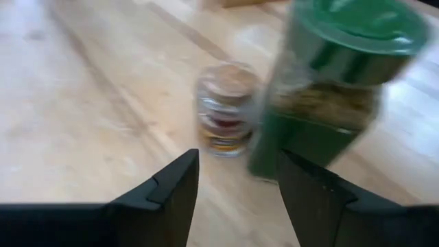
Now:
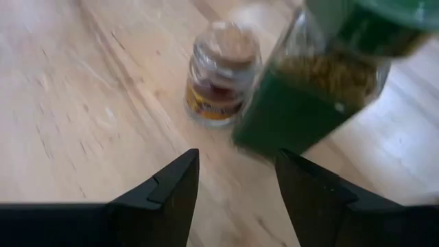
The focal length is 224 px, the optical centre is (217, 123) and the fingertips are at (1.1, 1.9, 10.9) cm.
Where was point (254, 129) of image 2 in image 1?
[264, 157]
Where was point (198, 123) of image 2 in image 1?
[212, 157]
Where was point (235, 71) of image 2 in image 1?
[237, 105]
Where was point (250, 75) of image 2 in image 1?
[252, 106]
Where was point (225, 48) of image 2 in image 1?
[223, 86]
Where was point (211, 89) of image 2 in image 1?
[217, 124]
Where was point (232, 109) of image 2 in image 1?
[240, 140]
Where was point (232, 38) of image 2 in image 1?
[229, 74]
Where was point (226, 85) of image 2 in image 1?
[230, 119]
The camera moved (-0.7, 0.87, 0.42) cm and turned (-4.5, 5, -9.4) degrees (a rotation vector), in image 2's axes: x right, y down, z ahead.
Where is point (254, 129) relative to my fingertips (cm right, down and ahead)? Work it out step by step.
Same point in image 1: (264, 157)
Lens distortion: small
Without the rotation = (264, 157) rotated by (4.5, -5, 9.4) degrees = (239, 144)
Disparity in x = 239 - 254 = -15 px
Pixels from centre = 239 - 217 = 22 px
Depth = (focal length * move right - pixels from centre * move ahead) / disparity = (224 * (-0.7) - 22 * 0.42) / (-15) = (-156.8 - 9.24) / (-15) = -166.04 / (-15) = 11.1 cm
Right of the camera = (x - centre x) * depth / focal length = (254 - 217) * 11.1 / 224 = 1.8 cm
Down from the camera = (y - centre y) * depth / focal length = (129 - 123) * 11.1 / 224 = 0.3 cm
From the fingertips = (right, down, depth) - fingertips = (1.8, 0.3, 11.1) - (1.1, 1.9, 10.9) = (0.7, -1.6, 0.2) cm
Is that point where the fingertips would close? maybe
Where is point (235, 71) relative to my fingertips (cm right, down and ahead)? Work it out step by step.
Same point in image 1: (237, 105)
Lens distortion: small
Without the rotation = (237, 105) rotated by (4.5, -5, 9.4) degrees = (222, 89)
Disparity in y = 89 - 71 = 18 px
Pixels from centre = 89 - 123 = -34 px
Depth = (focal length * move down - pixels from centre * move ahead) / disparity = (224 * 0.87 - (-34) * 0.42) / 18 = (194.88 - (-14.28)) / 18 = 209.16 / 18 = 11.6 cm
Right of the camera = (x - centre x) * depth / focal length = (235 - 217) * 11.6 / 224 = 0.9 cm
Down from the camera = (y - centre y) * depth / focal length = (71 - 123) * 11.6 / 224 = -2.7 cm
From the fingertips = (right, down, depth) - fingertips = (0.9, -2.7, 11.6) - (1.1, 1.9, 10.9) = (-0.2, -4.6, 0.7) cm
Is that point where the fingertips would close? no
